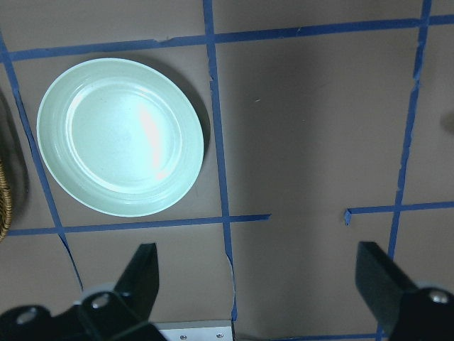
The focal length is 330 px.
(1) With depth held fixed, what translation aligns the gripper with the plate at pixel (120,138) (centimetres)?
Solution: left by 16, then up by 2
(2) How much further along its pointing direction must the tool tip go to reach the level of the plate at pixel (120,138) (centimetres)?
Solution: 26
